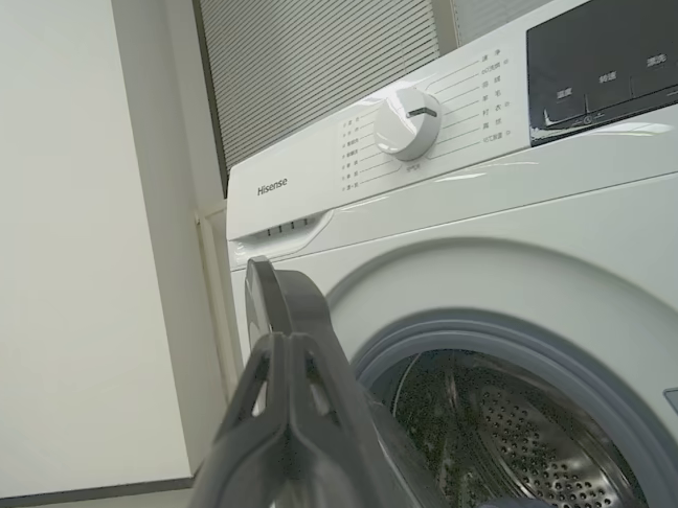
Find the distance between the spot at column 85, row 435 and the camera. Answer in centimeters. Looks like 149.1 centimeters.
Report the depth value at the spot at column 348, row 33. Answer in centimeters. Roughly 129.6 centimeters from the viewpoint.
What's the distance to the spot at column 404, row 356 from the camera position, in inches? The camera is 17.3 inches from the spot at column 404, row 356.
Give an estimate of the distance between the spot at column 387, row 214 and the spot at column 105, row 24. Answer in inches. Around 53.8 inches, point to point.
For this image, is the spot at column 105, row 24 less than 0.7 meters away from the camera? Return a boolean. False
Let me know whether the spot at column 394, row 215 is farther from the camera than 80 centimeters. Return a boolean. False
